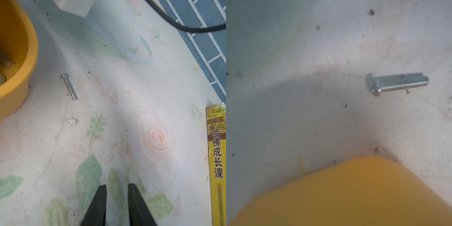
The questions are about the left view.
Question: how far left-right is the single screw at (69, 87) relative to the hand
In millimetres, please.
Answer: left by 61

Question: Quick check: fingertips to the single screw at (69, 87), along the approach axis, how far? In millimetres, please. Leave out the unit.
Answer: 103

